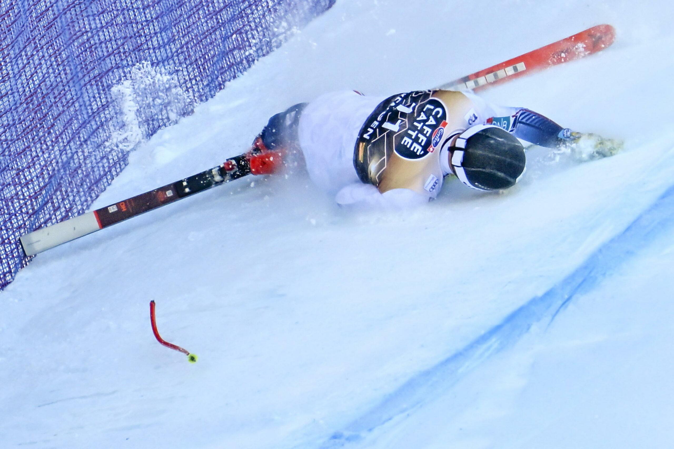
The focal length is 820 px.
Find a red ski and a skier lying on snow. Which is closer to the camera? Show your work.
Red ski: pixel (539, 58), depth: about 345.3 cm
Skier lying on snow: pixel (412, 144), depth: about 275.6 cm
Compare the depths: 275.6 < 345.3
Answer: skier lying on snow
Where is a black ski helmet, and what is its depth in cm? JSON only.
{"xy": [488, 157], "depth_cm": 253.3}
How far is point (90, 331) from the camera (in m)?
2.98
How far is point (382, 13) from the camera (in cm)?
398.4
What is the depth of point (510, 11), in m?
3.80
